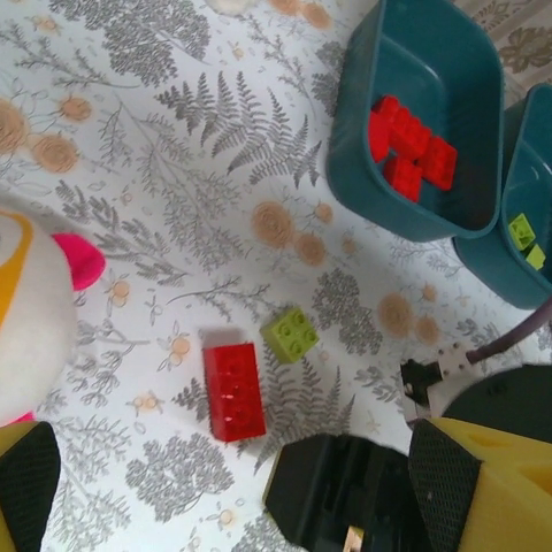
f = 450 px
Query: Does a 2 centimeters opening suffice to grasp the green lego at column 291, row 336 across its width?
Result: nope
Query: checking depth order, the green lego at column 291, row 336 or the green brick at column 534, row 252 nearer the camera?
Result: the green lego
